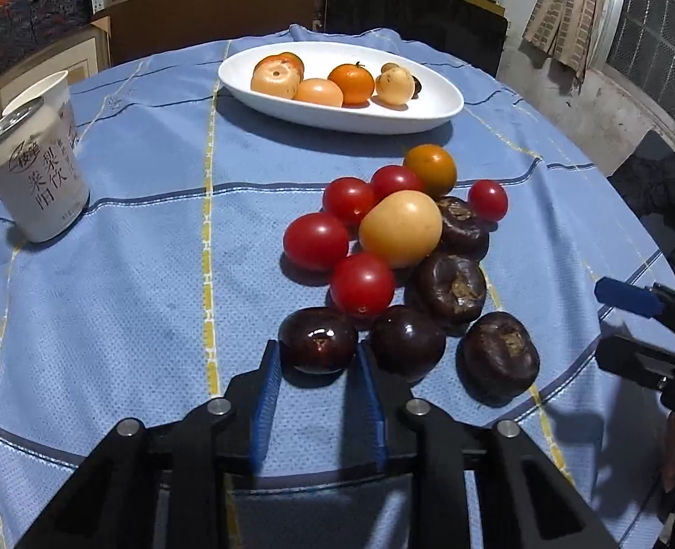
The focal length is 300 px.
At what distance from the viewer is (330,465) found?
0.342 ft

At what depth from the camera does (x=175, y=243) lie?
0.501 feet

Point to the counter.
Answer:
[124, 271]

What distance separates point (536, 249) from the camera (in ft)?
0.64

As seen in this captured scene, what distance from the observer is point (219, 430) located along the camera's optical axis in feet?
0.22

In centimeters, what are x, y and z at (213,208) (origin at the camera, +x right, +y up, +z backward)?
(-7.5, 4.0, -17.0)

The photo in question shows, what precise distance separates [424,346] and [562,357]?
0.11 meters

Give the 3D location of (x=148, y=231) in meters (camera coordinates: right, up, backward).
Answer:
(-0.112, 0.026, -0.155)

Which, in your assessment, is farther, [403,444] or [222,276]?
[222,276]

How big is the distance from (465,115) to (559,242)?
0.21 metres

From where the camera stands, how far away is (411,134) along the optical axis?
25.6 cm

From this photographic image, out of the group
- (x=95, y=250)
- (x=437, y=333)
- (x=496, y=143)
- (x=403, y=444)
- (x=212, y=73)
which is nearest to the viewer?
(x=403, y=444)

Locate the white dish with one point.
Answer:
(420,113)

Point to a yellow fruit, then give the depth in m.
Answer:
(401, 228), 0.134 m

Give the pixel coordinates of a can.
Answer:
(37, 175)

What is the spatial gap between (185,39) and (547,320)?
1.34m

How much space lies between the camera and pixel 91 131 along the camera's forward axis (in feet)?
0.71

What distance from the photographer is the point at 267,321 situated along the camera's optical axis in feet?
0.45

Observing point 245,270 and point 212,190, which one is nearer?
point 245,270

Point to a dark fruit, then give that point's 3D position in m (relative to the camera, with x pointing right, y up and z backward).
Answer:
(318, 339), at (-0.007, -0.024, -0.113)

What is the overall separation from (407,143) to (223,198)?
0.538ft

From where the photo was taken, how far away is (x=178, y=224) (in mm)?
160
